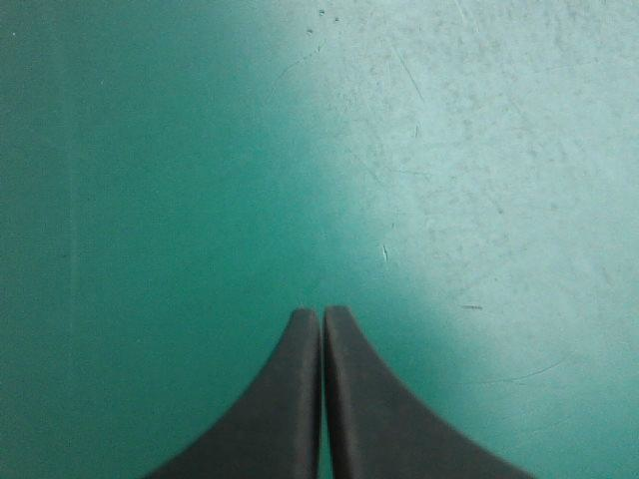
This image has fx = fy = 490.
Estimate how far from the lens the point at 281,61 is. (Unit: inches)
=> 11.6 in
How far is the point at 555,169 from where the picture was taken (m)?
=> 0.254 m
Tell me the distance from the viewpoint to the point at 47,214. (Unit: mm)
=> 309 mm
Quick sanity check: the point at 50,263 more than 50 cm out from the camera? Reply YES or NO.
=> NO
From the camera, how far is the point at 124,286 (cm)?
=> 29.1 cm
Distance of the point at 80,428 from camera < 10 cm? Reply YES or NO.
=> NO
